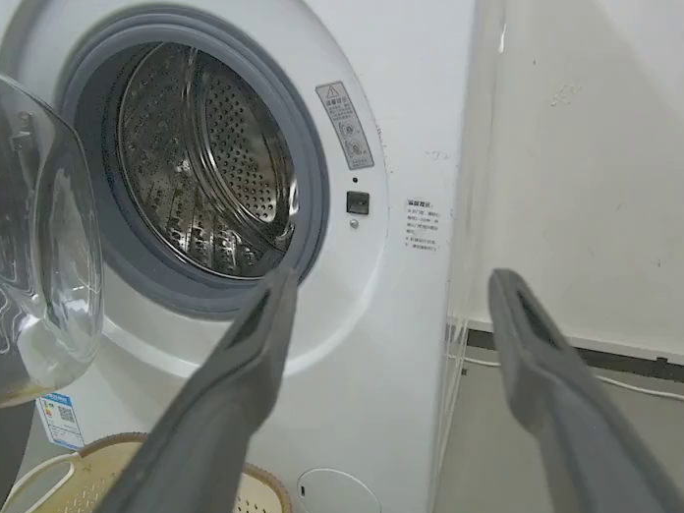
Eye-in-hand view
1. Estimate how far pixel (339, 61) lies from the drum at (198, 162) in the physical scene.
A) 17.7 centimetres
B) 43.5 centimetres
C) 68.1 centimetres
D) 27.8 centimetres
B
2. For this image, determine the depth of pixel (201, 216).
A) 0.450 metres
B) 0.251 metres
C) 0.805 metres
C
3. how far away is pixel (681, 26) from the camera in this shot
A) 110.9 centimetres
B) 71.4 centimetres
B
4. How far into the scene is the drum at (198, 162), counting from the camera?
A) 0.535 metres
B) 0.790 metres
B
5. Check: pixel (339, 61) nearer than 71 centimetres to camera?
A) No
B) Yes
B
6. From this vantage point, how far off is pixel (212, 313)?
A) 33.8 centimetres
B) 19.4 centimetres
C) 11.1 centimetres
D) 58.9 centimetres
D
